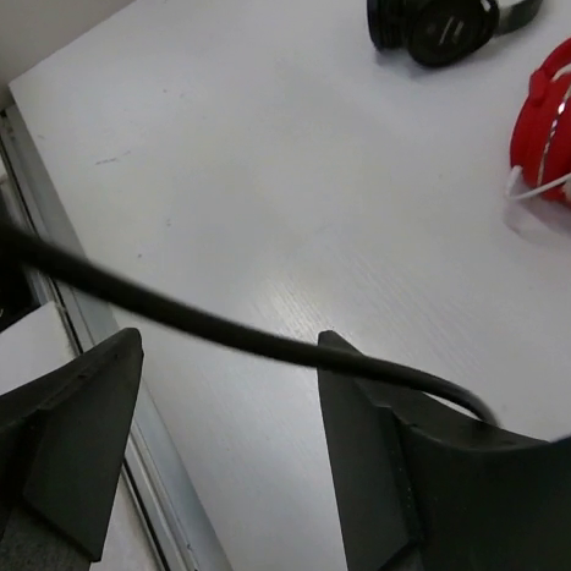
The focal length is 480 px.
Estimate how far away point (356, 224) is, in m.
0.386
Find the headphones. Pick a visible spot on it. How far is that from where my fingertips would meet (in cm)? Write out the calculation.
Where the fingertips would meet: at (226, 340), depth: about 14.9 cm
Headphones: at (443, 25), depth: about 40.5 cm
Forward = object depth - fingertip depth = 40.5 - 14.9 = 25.6 cm
Right of the fingertips: about 17.4 cm
Down from the fingertips: about -23.6 cm
Straight-line distance = sqrt(forward^2 + right^2 + down^2) = sqrt(25.6^2 + 17.4^2 + (-23.6)^2) = 38.9 cm
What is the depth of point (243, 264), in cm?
39.8
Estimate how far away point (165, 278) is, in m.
0.415
